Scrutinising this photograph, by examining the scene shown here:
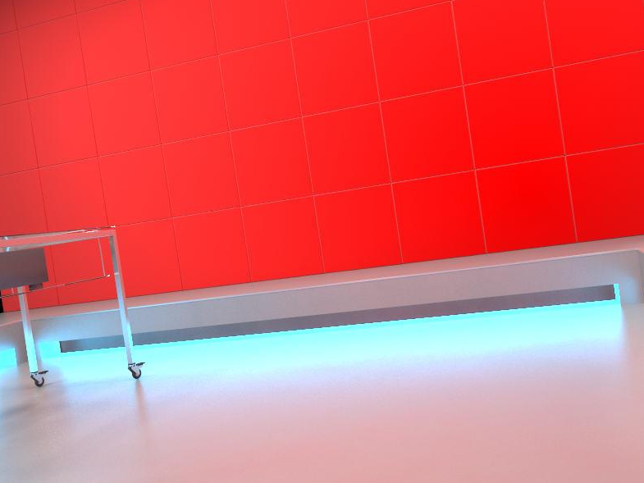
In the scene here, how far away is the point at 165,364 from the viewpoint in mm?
3502

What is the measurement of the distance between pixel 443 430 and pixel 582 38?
9.77 feet

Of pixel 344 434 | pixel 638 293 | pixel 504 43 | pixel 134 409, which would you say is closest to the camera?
pixel 344 434

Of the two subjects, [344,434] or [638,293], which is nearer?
[344,434]

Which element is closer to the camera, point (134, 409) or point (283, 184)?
point (134, 409)

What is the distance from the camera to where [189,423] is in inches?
90.8

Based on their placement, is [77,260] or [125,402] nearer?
[125,402]

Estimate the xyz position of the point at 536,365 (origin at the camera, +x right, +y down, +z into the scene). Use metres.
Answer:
(0.72, 0.41, 2.47)

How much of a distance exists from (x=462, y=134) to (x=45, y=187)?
293cm

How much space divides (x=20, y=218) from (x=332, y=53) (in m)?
2.57

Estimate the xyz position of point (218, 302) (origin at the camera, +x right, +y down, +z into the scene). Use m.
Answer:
(-0.56, 0.33, 3.95)

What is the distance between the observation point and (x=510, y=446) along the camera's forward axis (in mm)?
1705

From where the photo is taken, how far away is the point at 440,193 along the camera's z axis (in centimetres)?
439

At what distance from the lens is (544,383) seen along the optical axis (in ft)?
7.29

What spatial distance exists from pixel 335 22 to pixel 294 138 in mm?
749

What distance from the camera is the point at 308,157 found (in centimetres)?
459

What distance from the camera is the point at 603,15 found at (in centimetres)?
409

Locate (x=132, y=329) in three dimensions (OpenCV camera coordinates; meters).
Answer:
(-1.08, 0.50, 4.10)

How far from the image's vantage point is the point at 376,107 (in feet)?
14.6

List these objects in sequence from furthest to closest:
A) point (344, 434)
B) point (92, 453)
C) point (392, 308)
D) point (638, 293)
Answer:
point (392, 308) > point (638, 293) > point (92, 453) > point (344, 434)

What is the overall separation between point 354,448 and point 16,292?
1.52 metres

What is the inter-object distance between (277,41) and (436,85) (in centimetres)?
104

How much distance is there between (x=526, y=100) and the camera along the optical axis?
13.9 feet
